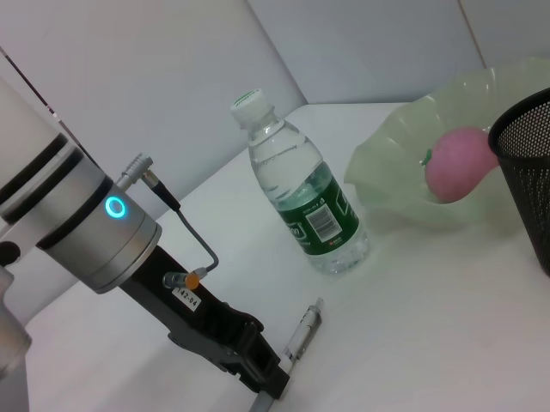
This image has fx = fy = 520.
Depth reading at the pink peach at (x=460, y=164)?
A) 28.4 inches
B) 16.8 inches
-> B)
which one is more distant the surface at (x=509, y=252) or the surface at (x=519, y=339)
A) the surface at (x=509, y=252)
B) the surface at (x=519, y=339)
-> A)
please estimate depth for the surface at (x=256, y=167)
A) 9.8 inches
B) 17.3 inches
C) 5.6 inches
D) 30.5 inches
-> B)
Find which of the surface at (x=6, y=59) and the silver pen at (x=302, y=330) lies farther from the camera.
A) the silver pen at (x=302, y=330)
B) the surface at (x=6, y=59)
-> B)
